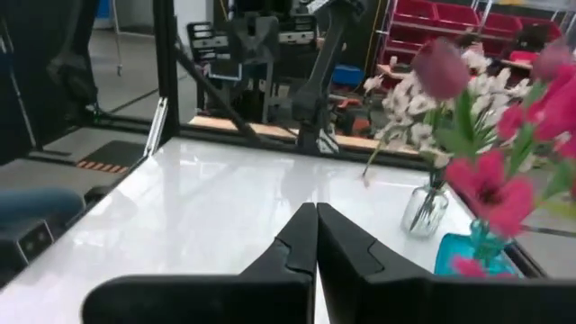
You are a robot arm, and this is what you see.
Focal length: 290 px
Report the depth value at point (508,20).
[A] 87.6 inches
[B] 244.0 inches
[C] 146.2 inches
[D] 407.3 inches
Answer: [C] 146.2 inches
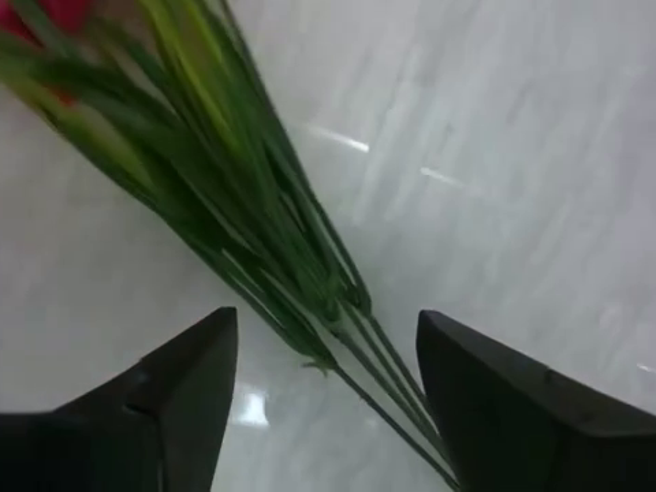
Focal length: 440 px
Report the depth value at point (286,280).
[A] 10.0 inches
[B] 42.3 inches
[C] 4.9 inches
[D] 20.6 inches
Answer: [C] 4.9 inches
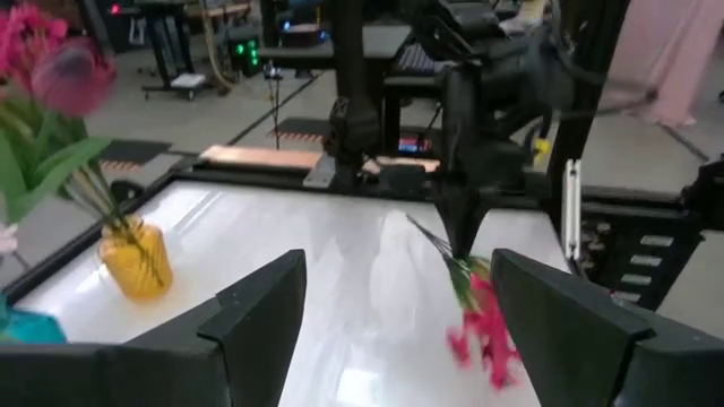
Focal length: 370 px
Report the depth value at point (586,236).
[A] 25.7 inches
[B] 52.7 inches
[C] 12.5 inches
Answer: [A] 25.7 inches
